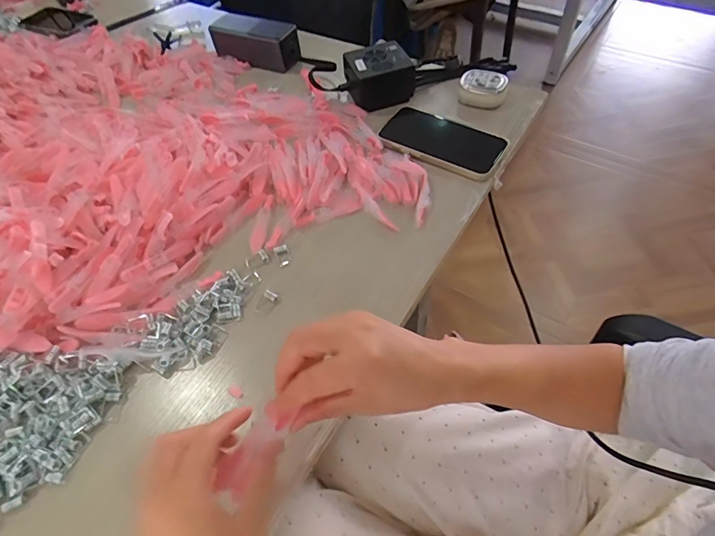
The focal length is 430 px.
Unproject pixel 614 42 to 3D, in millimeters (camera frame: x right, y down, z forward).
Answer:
(1334, -1173, 2200)

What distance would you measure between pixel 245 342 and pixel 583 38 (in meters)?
2.520

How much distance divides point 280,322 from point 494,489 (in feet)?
0.810

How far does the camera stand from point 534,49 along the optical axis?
226.6 cm

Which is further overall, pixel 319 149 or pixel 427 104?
pixel 427 104

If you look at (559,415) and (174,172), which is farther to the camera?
(174,172)

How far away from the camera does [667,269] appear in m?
1.287

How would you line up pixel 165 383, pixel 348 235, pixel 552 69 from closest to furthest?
pixel 165 383
pixel 348 235
pixel 552 69

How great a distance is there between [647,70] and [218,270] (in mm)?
2361

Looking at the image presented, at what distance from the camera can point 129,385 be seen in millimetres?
368

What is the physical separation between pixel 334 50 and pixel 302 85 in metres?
0.129

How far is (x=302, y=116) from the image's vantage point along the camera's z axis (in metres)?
0.547

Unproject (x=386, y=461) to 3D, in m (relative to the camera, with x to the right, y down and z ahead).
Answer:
(0.026, 0.172, 0.381)

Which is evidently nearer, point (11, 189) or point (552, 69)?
point (11, 189)

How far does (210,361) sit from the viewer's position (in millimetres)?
377

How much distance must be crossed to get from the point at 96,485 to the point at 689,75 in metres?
2.650

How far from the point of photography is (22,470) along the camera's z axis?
12.95 inches

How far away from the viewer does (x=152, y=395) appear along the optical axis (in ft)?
1.196

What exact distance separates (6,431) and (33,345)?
68 mm

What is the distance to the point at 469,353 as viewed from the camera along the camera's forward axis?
0.311 meters

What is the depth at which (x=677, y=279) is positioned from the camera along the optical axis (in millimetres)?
1258

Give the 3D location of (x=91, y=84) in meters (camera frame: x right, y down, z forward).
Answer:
(-0.383, -0.264, 0.629)

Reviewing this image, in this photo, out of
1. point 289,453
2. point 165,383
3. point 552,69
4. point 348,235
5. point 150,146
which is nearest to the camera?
point 289,453
